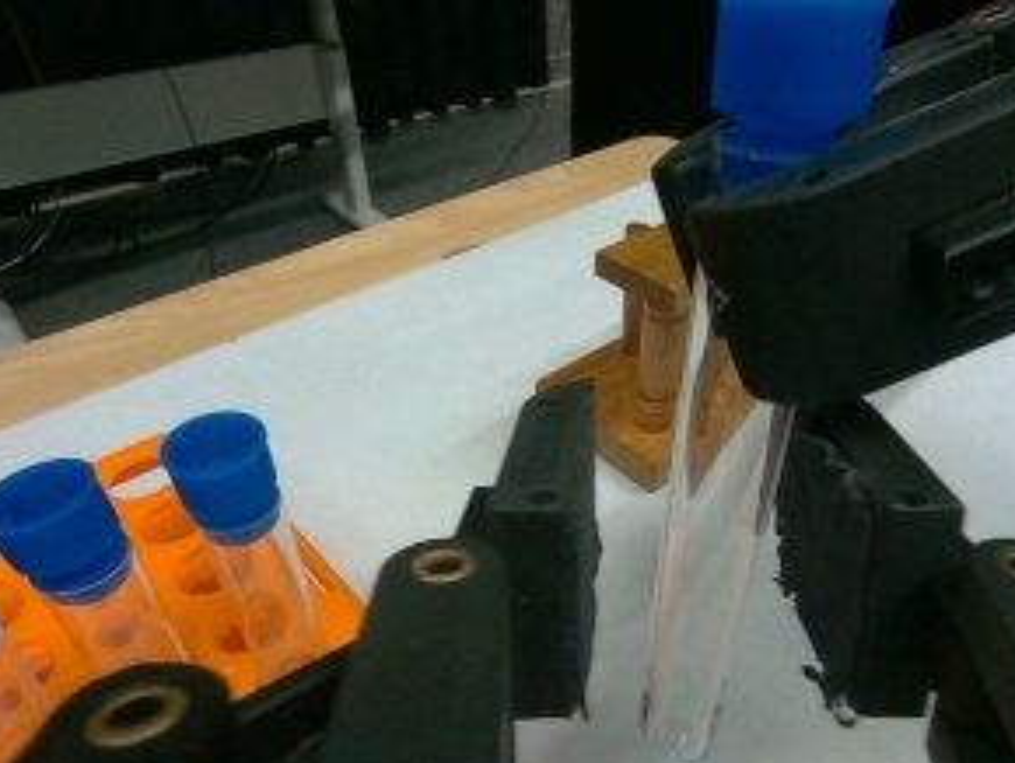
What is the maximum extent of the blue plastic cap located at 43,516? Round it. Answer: 2 cm
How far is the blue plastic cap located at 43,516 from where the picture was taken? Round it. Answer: 11 cm
